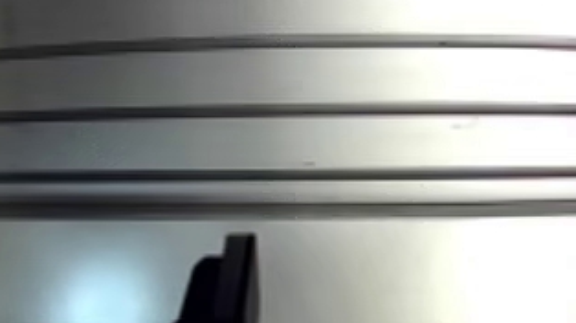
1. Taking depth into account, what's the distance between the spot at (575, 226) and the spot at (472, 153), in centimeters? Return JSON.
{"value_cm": 10.5}
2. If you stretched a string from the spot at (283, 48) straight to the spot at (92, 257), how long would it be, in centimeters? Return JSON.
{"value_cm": 22.3}
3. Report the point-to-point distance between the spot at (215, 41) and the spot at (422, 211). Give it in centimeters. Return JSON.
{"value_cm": 19.7}
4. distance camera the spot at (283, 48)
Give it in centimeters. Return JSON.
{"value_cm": 48.6}
